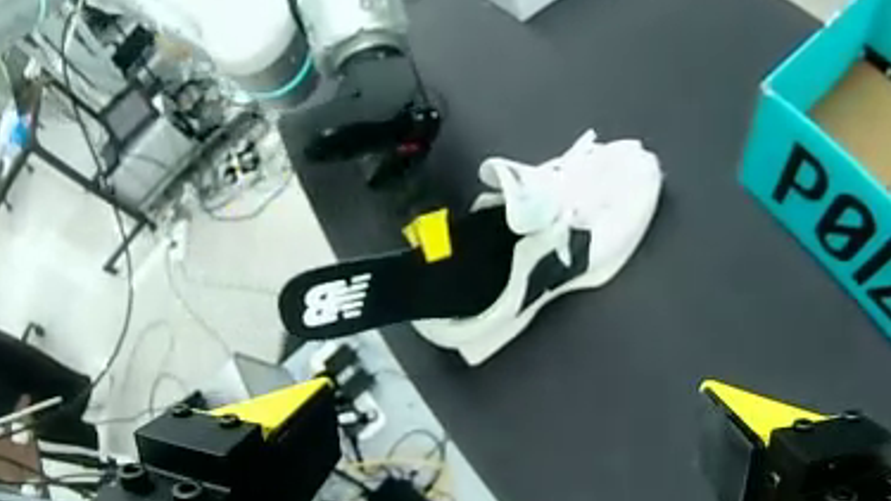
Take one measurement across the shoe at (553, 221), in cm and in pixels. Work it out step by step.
Physical span ≈ 22.8 cm
Endpoints: (500, 348), (591, 134)
Span in pixels = √((591 − 500)² + (348 − 134)²) = 233 px
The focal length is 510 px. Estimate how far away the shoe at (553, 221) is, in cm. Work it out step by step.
Distance from the camera = focal length × physical span / span in pixels = 510 × 22.8 / 233 = 49.9 cm
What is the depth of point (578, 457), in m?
0.438
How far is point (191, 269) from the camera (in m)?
1.647
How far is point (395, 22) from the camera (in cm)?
41.9
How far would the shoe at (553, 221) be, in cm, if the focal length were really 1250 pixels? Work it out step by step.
Distance from the camera = focal length × physical span / span in pixels = 1250 × 22.8 / 233 = 122.3 cm
